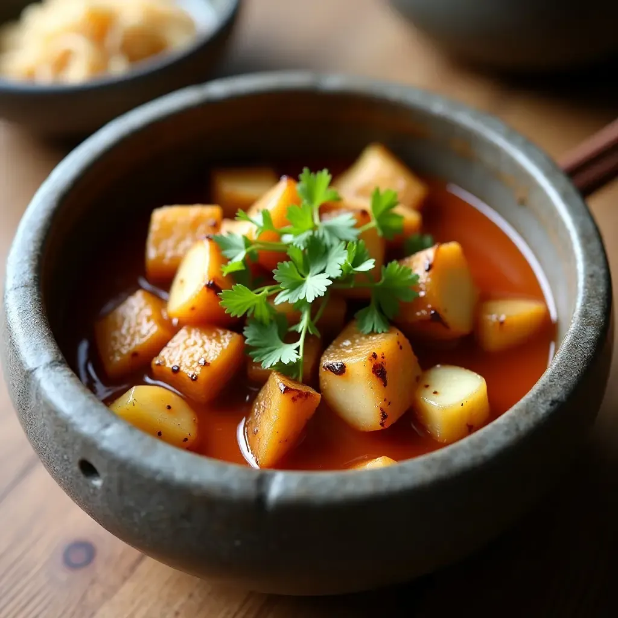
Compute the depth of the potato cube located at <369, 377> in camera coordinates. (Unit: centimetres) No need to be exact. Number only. 31
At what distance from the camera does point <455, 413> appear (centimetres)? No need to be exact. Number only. 32
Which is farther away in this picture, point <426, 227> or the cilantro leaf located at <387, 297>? point <426, 227>
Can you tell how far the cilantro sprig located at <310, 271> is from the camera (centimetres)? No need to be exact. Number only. 33
